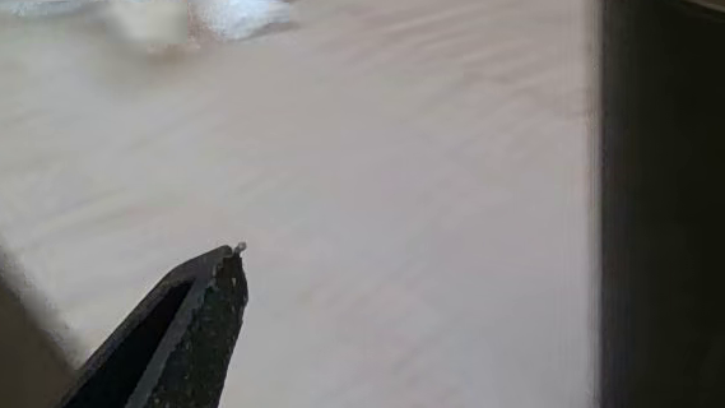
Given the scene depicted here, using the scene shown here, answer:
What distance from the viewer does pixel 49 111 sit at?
40.4cm

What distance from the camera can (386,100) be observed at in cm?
37.9

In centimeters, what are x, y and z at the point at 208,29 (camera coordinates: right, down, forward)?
(-7.6, -8.7, 45.4)

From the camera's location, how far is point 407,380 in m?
0.231

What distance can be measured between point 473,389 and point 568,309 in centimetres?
4.5

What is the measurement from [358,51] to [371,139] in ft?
0.290

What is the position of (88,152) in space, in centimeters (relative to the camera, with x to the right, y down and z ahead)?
(-11.1, -2.0, 36.7)

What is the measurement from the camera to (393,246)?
0.942ft

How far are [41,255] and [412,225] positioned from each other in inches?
5.03

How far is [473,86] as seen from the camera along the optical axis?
15.03 inches

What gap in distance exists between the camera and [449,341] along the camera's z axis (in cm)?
24.3

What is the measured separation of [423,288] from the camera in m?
0.266

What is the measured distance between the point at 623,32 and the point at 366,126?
0.731 ft

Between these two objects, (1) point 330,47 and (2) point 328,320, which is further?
(1) point 330,47

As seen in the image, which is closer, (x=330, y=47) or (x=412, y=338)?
(x=412, y=338)

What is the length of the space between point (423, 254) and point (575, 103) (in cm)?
12.0

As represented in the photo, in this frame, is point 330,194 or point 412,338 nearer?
point 412,338

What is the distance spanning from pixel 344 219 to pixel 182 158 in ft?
0.282

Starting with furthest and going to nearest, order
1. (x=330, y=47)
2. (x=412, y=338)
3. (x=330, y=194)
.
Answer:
(x=330, y=47), (x=330, y=194), (x=412, y=338)

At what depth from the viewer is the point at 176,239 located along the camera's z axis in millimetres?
304

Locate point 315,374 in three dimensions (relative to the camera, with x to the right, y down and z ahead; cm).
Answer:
(-1.3, 4.8, 23.8)

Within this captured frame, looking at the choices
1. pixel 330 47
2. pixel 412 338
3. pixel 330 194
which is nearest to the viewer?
pixel 412 338

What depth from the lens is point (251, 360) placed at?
0.809ft
